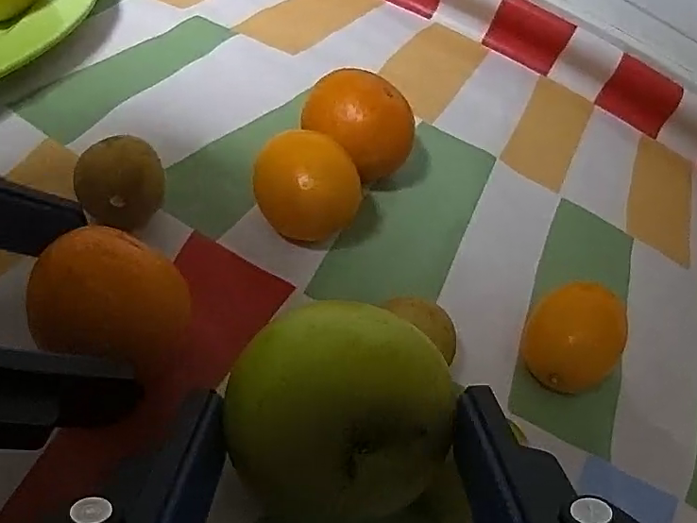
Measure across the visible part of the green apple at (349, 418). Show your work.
True span ≈ 4.5 cm
Edges: (224, 395), (450, 438)
Apparent span = √((450 - 224)² + (438 - 395)²) = 230 px
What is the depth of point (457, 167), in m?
0.234
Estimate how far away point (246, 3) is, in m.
0.293
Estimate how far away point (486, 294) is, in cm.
19.1
